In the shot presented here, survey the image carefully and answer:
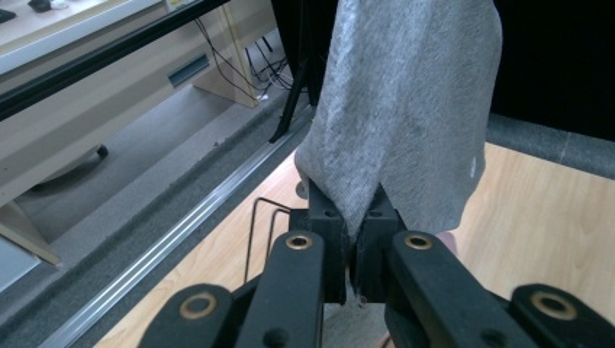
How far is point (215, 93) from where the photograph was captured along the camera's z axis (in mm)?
1927

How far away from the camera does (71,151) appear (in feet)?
3.75

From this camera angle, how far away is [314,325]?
50 mm

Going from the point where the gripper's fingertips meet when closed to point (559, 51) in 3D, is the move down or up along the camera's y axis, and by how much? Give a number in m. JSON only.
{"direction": "up", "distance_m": 0.379}

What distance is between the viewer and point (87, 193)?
1.49 m

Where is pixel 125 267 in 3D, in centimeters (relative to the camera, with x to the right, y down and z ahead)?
(-69.2, 35.4, 118.4)

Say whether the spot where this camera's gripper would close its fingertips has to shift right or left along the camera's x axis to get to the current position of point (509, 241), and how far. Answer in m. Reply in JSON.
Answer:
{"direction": "right", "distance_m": 0.270}

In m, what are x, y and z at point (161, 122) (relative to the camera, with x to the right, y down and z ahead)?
(-0.838, -0.296, 1.796)

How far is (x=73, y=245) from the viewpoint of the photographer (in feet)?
4.22

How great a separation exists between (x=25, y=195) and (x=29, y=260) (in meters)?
0.58

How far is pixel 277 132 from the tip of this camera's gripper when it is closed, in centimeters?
147.3

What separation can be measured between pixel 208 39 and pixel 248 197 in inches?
44.25

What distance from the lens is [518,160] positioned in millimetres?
525

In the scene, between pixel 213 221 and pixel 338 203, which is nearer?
pixel 338 203

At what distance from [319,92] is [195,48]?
63.7cm

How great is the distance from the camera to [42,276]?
1.20m

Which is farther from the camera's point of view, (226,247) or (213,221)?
(213,221)

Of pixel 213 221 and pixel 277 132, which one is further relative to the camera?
pixel 277 132

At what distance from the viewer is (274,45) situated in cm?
223.3

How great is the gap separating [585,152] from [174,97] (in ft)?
6.86

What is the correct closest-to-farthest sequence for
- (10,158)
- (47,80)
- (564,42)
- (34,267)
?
1. (47,80)
2. (564,42)
3. (10,158)
4. (34,267)

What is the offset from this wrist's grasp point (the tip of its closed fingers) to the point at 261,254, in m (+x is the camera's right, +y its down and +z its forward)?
(-0.080, 0.114, 0.363)

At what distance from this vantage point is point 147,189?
1448mm

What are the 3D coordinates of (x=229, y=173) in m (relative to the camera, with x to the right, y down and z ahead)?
(-0.357, -0.004, 1.439)

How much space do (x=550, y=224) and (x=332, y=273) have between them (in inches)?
19.46

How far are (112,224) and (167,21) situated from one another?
2.926 feet

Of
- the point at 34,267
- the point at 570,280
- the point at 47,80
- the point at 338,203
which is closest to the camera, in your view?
the point at 338,203
